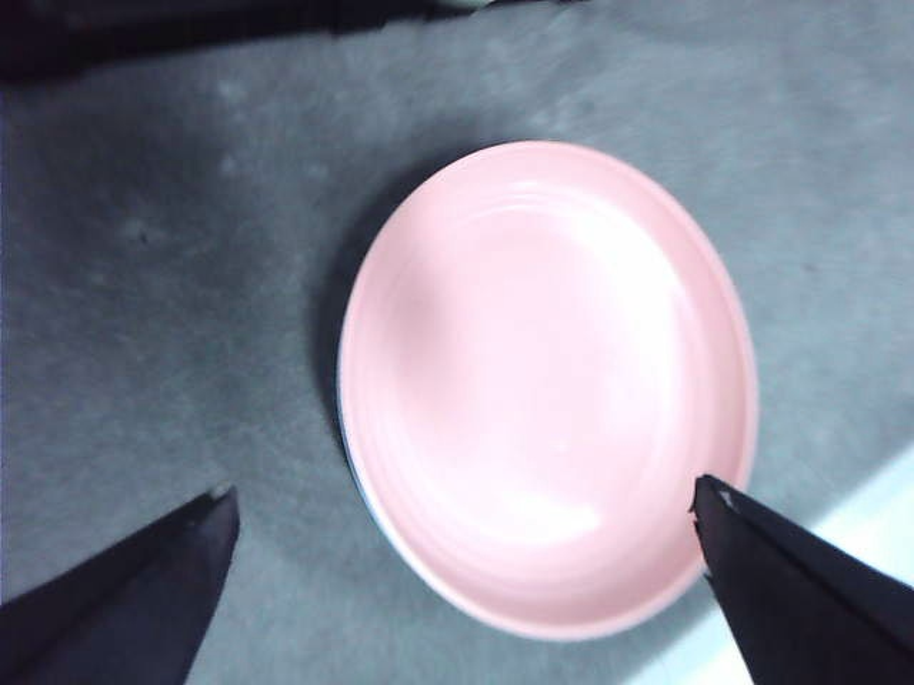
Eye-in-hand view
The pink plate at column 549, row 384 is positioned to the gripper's right.
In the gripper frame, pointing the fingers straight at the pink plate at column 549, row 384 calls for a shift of 3.5 cm to the right and 4.8 cm down.
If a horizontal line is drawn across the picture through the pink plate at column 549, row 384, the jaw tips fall below it.
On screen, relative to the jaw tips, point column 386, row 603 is lower.
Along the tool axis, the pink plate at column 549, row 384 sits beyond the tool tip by 16.0 cm.
